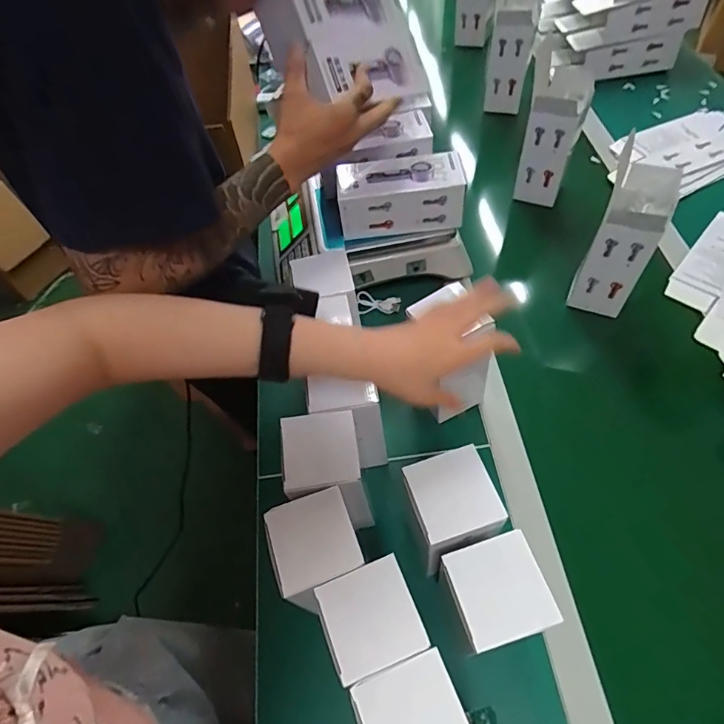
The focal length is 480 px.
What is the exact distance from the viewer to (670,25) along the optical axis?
0.939 m

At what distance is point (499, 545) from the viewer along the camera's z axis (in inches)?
15.38

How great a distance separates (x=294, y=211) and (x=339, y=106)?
11.74 inches

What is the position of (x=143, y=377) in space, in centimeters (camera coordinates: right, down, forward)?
(-15.5, 1.1, 34.1)

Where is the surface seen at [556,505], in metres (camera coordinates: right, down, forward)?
(0.305, 0.225, 0.753)

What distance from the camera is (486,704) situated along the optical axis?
1.522 feet

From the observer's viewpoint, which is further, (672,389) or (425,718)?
(672,389)

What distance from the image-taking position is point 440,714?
13.22 inches

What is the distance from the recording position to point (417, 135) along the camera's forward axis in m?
0.668

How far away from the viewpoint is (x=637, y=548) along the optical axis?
2.253 ft

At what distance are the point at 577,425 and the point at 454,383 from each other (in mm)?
303

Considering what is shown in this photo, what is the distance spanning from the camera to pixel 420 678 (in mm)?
347

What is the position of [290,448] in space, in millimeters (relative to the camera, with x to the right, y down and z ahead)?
(-66, 81, 446)

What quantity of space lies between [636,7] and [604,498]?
3.022 ft

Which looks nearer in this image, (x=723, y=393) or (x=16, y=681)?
(x=16, y=681)

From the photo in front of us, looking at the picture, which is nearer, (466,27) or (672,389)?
(672,389)

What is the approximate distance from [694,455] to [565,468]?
0.171 metres

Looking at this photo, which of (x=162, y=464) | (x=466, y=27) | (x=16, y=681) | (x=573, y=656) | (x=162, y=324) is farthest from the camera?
(x=162, y=464)

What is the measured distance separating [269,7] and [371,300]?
38.4 centimetres

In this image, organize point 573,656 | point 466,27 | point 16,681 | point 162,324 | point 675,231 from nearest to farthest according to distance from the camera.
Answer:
1. point 16,681
2. point 162,324
3. point 573,656
4. point 675,231
5. point 466,27

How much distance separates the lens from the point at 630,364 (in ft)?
2.367

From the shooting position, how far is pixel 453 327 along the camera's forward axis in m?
0.401

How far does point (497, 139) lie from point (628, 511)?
799 mm
